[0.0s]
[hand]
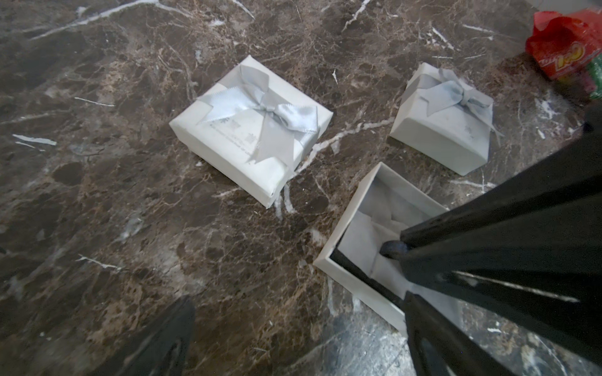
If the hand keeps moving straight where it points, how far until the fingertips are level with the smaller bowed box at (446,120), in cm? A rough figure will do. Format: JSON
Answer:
{"estimate_cm": 12}
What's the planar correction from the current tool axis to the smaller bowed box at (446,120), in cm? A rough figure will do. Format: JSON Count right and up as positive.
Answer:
{"right_cm": 12, "up_cm": 5}
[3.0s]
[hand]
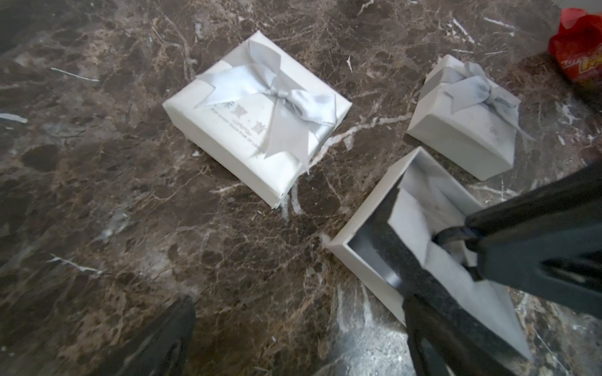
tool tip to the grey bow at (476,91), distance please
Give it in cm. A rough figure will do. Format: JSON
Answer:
{"estimate_cm": 20}
